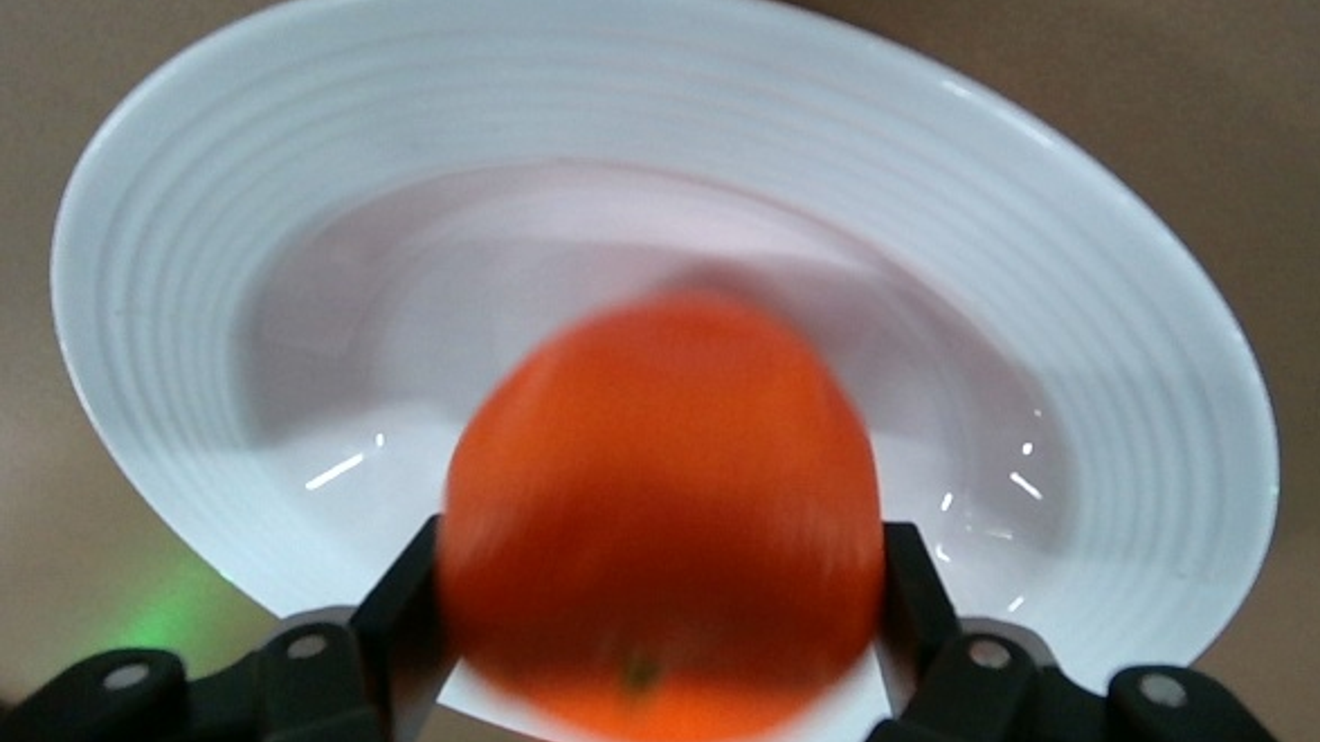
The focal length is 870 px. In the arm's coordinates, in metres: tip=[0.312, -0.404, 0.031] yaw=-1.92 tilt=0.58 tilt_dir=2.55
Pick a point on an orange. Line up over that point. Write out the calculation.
Orange: pixel (662, 554)
Going straight down, the gripper lands at: (705, 434)
Offset right in the picture ≈ 0.005 m, after correcting for the viewing angle (in raw pixels, the point is left of the landing spot)
Offset up in the picture ≈ 0.044 m, after correcting for the viewing angle (in raw pixels, the point is below the landing spot)
Picture right, in the arm's axes = (cos(yaw), sin(yaw)) = (cos(-1.92), sin(-1.92)) = (-0.342, -0.940)
Picture up, in the arm's axes = (-sin(yaw), cos(yaw)) = (0.940, -0.342)
Move = offset right × picture right + offset up × picture up = 0.005 × (-0.342, -0.940) + 0.044 × (0.940, -0.342) = (0.040, -0.020) m
Target = tip + move = (0.312, -0.404) + (0.040, -0.020) = (0.352, -0.424) m
Length of the move = √(0.040² + (-0.020)²) = 0.045 m
Already lined up (within 0.02 m)? 0.045 ≥ 0.02, so no
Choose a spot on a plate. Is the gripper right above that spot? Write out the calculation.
Plate: pixel (342, 210)
Going straight down, the gripper lands at: (705, 434)
Offset right in the picture ≈ -0.054 m
Offset up in the picture ≈ 0.071 m
Picture right, in the arm's axes = (cos(yaw), sin(yaw)) = (cos(-1.92), sin(-1.92)) = (-0.342, -0.940)
Picture up, in the arm's axes = (-sin(yaw), cos(yaw)) = (0.940, -0.342)
Move = offset right × picture right + offset up × picture up = -0.054 × (-0.342, -0.940) + 0.071 × (0.940, -0.342) = (0.085, 0.026) m
Target = tip + move = (0.312, -0.404) + (0.085, 0.026) = (0.397, -0.378) m
Length of the move = √(0.085² + 0.026²) = 0.089 m
Lined up (within 0.02 m)? 0.089 ≥ 0.02, so no
